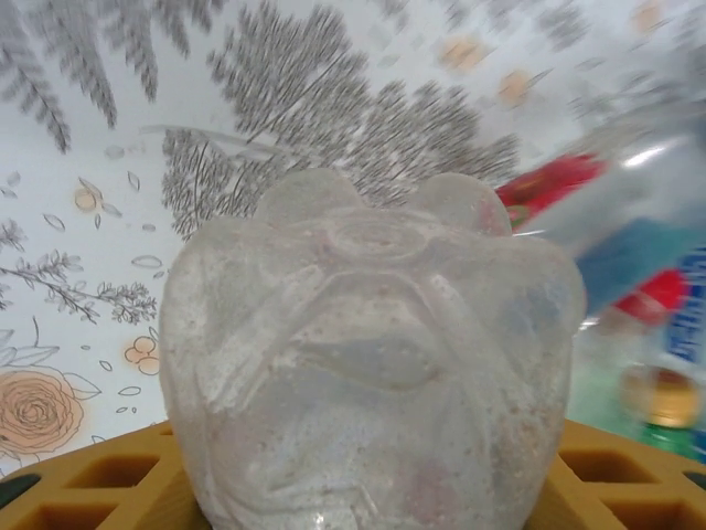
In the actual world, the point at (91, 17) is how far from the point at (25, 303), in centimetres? Roughly 11.0 cm in a straight line.
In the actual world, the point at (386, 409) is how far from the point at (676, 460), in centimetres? Roughly 4.6 cm in a straight line.
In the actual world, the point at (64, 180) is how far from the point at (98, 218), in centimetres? Roughly 1.8 cm in a straight line.
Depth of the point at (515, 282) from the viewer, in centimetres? Close to 6.7 cm.
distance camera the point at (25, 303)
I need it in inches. 6.7 in from the camera.
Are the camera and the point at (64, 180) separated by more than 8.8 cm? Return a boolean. true
